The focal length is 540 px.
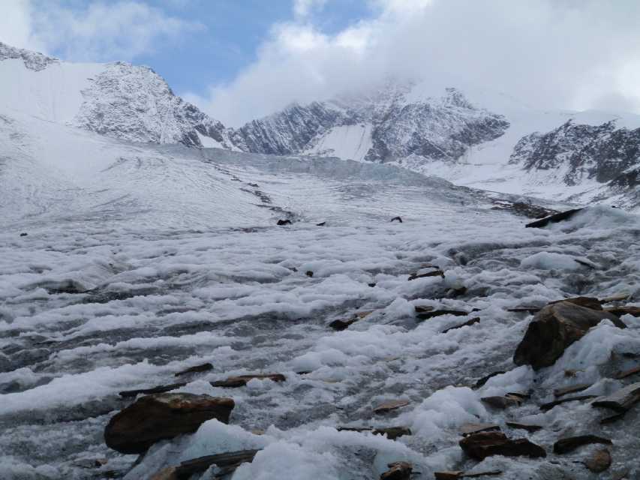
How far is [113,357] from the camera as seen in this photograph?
199 inches

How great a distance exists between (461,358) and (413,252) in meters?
5.46

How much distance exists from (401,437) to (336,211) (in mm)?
17747

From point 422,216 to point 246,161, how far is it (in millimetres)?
18631

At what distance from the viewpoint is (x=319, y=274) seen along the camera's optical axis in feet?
28.3

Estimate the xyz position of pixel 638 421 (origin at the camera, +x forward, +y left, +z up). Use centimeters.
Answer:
(305, -181, -103)

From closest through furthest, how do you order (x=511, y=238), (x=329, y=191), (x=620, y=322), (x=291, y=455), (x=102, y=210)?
(x=291, y=455) < (x=620, y=322) < (x=511, y=238) < (x=102, y=210) < (x=329, y=191)

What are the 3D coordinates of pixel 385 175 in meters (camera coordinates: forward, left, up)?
(31.58, -3.84, 3.77)

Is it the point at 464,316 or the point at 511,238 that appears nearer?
the point at 464,316

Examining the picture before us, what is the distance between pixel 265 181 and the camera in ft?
101

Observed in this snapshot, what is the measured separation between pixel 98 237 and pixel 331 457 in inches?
465

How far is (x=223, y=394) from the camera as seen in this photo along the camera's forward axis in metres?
4.04

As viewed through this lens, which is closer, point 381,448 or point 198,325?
point 381,448

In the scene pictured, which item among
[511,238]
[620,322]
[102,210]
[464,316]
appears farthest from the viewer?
[102,210]

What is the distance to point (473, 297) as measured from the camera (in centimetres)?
656

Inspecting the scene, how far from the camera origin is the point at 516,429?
3365 millimetres

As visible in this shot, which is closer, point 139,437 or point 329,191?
point 139,437

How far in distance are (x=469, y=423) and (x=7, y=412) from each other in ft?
10.5

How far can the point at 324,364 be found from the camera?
4.75 metres

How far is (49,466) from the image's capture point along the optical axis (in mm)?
3180

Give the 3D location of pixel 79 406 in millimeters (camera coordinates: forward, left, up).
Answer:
(3949, 1770, -1227)

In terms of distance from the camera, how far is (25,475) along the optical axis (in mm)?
3082

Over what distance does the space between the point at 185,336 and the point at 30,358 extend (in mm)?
1440
